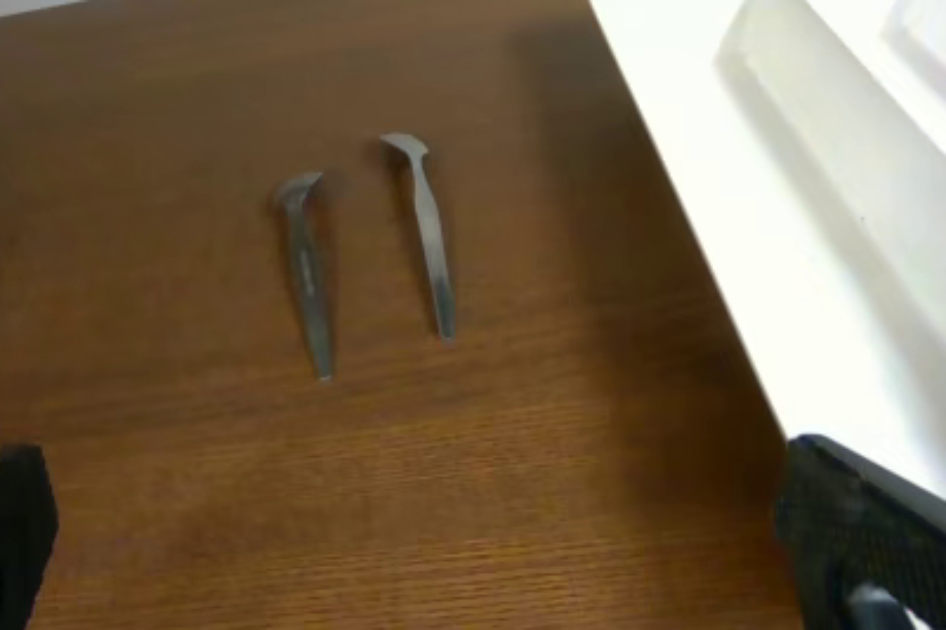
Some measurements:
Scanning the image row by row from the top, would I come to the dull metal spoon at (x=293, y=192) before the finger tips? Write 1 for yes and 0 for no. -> 1.
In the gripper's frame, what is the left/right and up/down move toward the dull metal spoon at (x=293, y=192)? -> Left: 62 millimetres, down: 85 millimetres.
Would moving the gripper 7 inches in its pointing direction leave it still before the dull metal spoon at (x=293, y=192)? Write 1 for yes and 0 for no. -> 1
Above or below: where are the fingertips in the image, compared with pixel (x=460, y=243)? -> Below.
